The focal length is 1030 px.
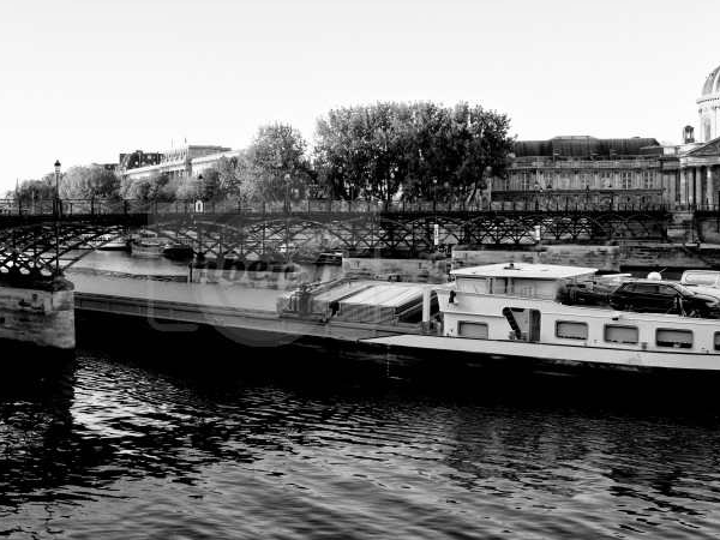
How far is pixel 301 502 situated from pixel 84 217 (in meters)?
33.3

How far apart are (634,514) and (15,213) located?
37.1 metres

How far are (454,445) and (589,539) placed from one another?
9.14 meters

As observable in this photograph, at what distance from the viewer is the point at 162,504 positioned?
86.6 ft

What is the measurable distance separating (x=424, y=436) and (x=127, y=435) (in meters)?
9.98

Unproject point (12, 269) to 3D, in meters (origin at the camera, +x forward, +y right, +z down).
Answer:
(54.26, -18.85, -0.02)

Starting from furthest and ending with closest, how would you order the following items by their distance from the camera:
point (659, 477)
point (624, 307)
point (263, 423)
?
1. point (624, 307)
2. point (263, 423)
3. point (659, 477)

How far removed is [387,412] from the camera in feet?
125

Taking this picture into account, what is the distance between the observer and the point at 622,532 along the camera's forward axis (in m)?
25.0

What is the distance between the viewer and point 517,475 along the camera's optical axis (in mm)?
29982

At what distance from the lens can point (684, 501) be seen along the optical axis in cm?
2772

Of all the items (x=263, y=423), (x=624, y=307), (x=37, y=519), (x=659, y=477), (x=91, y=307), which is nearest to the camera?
(x=37, y=519)

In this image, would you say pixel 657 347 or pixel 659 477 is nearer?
pixel 659 477

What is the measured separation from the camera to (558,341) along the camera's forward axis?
4391cm

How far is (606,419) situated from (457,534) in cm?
1390

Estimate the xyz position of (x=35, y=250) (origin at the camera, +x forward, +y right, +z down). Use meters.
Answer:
(54.12, -17.53, -1.06)

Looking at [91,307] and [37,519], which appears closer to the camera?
[37,519]

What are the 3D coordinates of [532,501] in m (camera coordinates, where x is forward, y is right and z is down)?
(27.44, 4.46, 6.04)

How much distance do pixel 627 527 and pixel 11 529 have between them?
48.6ft

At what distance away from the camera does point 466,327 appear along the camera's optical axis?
45571 millimetres

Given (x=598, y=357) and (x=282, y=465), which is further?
(x=598, y=357)

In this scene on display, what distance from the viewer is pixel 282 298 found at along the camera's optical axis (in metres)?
54.2

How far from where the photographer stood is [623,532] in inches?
984
